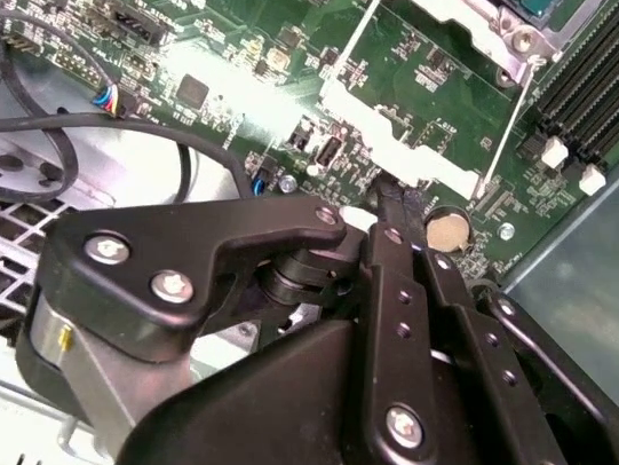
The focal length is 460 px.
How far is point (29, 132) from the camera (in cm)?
20.8
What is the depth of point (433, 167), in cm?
14.6
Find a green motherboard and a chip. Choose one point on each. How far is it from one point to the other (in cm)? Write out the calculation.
Green motherboard: pixel (221, 53), depth: about 17.4 cm
Chip: pixel (192, 92), depth: about 18.2 cm
Offset in the image plane: about 1.9 cm
Depth offset = 18.2 - 17.4 = 0.8 cm
Total distance = sqrt(offset in the image plane^2 + depth offset^2) = sqrt(1.9^2 + 0.8^2) = 2.1 cm
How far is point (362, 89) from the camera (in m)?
0.179
